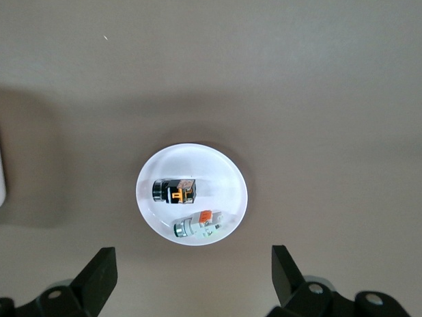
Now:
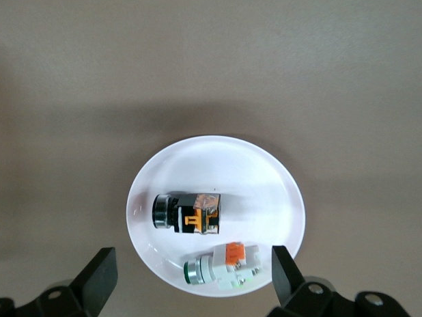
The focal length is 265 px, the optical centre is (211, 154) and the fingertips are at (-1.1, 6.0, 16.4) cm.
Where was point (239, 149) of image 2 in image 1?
[207, 152]
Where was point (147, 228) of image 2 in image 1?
[150, 202]
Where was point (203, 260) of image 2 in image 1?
[185, 222]
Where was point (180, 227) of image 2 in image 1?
[169, 199]
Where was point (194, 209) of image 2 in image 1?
[177, 188]
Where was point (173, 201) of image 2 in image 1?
[165, 184]
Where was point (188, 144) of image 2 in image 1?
[173, 148]
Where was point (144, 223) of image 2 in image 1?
[147, 199]
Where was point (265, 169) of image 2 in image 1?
[223, 164]
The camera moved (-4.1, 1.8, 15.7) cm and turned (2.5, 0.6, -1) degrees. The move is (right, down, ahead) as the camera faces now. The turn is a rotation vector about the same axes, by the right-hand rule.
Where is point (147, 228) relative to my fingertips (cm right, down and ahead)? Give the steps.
Same point in image 1: (150, 202)
Lens distortion: small
With the camera's turn undone = (150, 202) rotated by (-2.5, -0.6, 1) degrees = (146, 213)
Disparity in y = 213 − 228 = -15 px
Pixels from centre = 213 − 154 = 59 px
Depth = (focal length × move down − pixels from centre × move ahead) ÷ disparity = (265 × 1.8 − 59 × 15.7) ÷ (-15) = (477 − 926.3) ÷ (-15) = -449.3 ÷ (-15) = 30.0 cm
Right of the camera = (x − centre x) × depth ÷ focal length = (147 − 211) × 30.0 ÷ 265 = -7.2 cm
Down from the camera = (y − centre y) × depth ÷ focal length = (228 − 154) × 30.0 ÷ 265 = 8.4 cm
Offset = (right, down, depth) − fingertips = (-7.2, 8.4, 30.0) − (-1.1, 6.0, 16.4) = (-6.1, 2.4, 13.6) cm
Between the fingers? no
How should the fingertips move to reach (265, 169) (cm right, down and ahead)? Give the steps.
Same point in image 1: (223, 164)
Lens distortion: small
With the camera's turn undone = (223, 164) rotated by (-2.5, -0.6, 1) degrees = (220, 176)
Disparity in x = 220 − 265 = -45 px
Pixels from centre = 220 − 211 = 9 px
Depth = (focal length × move right − pixels from centre × move ahead) ÷ disparity = (265 × (-4.1) − 9 × 15.7) ÷ (-45) = (-1086.5 − 141.3) ÷ (-45) = -1227.8 ÷ (-45) = 27.3 cm
Right of the camera = (x − centre x) × depth ÷ focal length = (265 − 211) × 27.3 ÷ 265 = 5.6 cm
Down from the camera = (y − centre y) × depth ÷ focal length = (169 − 154) × 27.3 ÷ 265 = 1.5 cm
Offset = (right, down, depth) − fingertips = (5.6, 1.5, 27.3) − (-1.1, 6.0, 16.4) = (6.7, -4.5, 10.9) cm
Between the fingers? no
